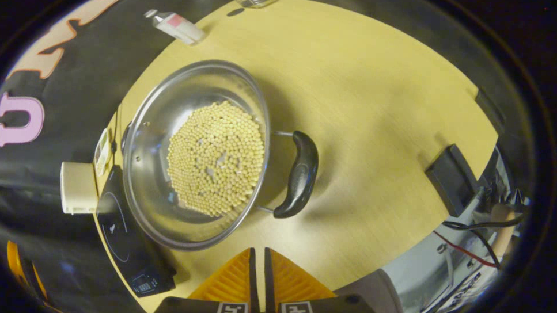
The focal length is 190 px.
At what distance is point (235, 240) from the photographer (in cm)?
22.4

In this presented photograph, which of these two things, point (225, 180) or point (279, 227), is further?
point (225, 180)

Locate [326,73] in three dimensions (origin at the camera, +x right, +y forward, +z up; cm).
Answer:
(7.0, 23.0, 13.2)

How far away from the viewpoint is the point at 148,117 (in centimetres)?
24.7

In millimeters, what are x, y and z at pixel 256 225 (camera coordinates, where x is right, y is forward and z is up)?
(-27, 219, -100)

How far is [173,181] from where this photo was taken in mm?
277

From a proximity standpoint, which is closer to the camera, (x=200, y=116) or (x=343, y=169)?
(x=343, y=169)

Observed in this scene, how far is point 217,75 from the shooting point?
8.58 inches

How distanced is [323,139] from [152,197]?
270 millimetres

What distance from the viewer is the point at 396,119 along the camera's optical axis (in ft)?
0.618

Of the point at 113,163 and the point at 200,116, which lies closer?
the point at 200,116

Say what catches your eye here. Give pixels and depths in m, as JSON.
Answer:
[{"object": "induction cooktop", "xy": [125, 236], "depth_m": 0.252}]

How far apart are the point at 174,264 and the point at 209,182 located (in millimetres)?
210

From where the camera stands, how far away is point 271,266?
4.08 inches

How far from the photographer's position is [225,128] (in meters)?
0.265

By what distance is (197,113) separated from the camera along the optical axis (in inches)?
11.22

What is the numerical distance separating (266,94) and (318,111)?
0.081 metres

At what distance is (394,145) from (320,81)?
132mm
